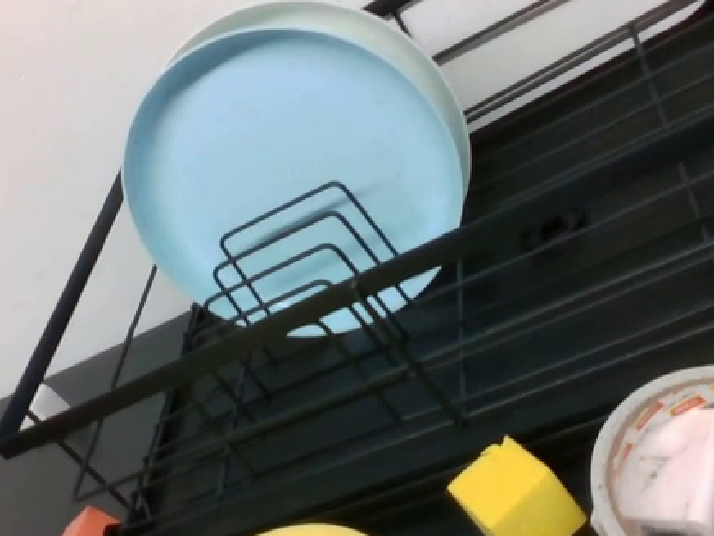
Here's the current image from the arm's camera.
1. Can you tell me which is farther away, point 567,87 or point 284,43? Format: JSON
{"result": "point 567,87"}
2. Depth estimate for point 370,397, please. Give it in inches. Format: JSON
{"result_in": 21.4}
3. Range to point 601,12, in inches? Format: JSON
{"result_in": 26.3}
4. Checking: how far is point 601,12 from point 284,43, in inches? Format: JSON
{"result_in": 9.9}
5. Who is nearer to the camera, point 529,71 or point 259,325? Format: JSON
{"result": "point 259,325"}
6. distance from camera to point 161,369, in inches? Format: JSON
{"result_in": 17.7}
